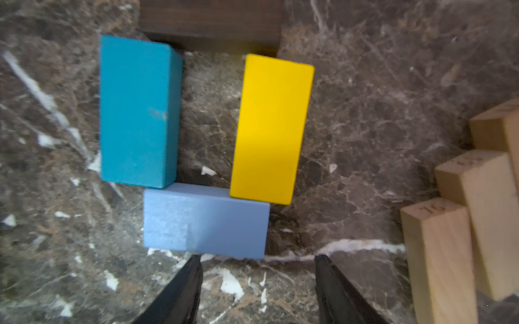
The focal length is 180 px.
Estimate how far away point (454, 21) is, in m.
0.091
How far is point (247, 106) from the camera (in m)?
0.080
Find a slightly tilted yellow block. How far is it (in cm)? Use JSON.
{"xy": [273, 128], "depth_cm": 8.2}
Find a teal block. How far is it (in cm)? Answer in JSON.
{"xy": [137, 112], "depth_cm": 8.1}
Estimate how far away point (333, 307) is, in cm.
7.6
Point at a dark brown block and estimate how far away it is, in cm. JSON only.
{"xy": [210, 22], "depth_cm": 7.7}
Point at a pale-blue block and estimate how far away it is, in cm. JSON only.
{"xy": [206, 222], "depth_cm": 8.9}
